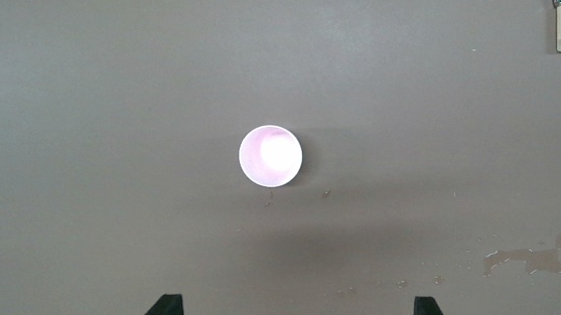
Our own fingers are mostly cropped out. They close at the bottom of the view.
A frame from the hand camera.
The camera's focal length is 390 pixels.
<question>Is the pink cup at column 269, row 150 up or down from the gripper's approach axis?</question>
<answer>Shift up.</answer>
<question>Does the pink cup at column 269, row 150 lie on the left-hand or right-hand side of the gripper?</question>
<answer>Pretty sure it's left.</answer>
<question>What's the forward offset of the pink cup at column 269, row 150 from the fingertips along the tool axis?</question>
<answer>15.2 inches ahead.</answer>
